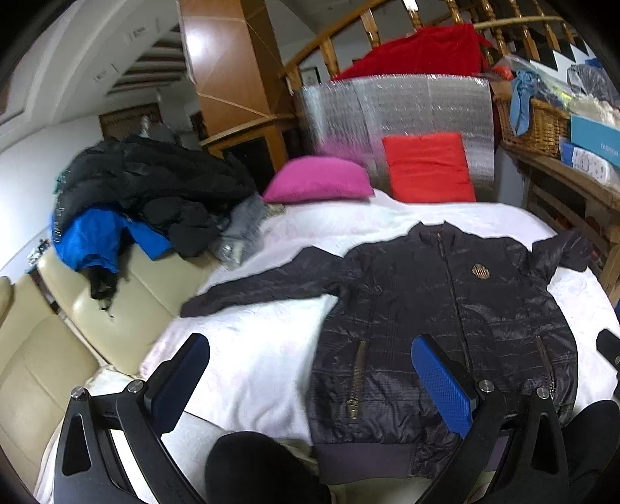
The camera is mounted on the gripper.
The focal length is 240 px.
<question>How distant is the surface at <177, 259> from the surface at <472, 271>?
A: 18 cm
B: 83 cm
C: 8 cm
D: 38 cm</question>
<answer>B: 83 cm</answer>
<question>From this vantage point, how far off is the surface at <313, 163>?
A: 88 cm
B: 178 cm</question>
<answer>A: 88 cm</answer>
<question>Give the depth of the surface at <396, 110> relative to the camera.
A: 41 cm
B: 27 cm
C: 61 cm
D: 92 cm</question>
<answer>D: 92 cm</answer>
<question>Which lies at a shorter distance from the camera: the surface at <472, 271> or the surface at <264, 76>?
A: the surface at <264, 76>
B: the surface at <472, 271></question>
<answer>B: the surface at <472, 271></answer>
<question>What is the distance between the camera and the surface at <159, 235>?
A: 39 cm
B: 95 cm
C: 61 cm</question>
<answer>C: 61 cm</answer>
